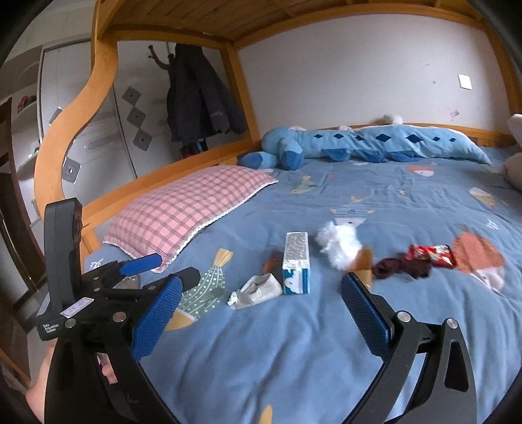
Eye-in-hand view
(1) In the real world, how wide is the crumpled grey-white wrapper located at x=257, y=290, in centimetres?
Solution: I'd put it at 4.0 centimetres.
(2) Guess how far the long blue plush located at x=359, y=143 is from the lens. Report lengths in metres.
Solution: Roughly 0.910 metres.
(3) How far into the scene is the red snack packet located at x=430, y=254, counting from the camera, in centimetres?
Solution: The camera is 24.2 centimetres from the red snack packet located at x=430, y=254.
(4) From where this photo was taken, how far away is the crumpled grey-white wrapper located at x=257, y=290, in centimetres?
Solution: I'd say 27.9 centimetres.
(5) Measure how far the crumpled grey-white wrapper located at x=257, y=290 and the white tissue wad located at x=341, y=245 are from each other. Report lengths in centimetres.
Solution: Estimated: 16.0 centimetres.
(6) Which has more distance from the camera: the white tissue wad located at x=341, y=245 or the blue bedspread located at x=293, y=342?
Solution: the white tissue wad
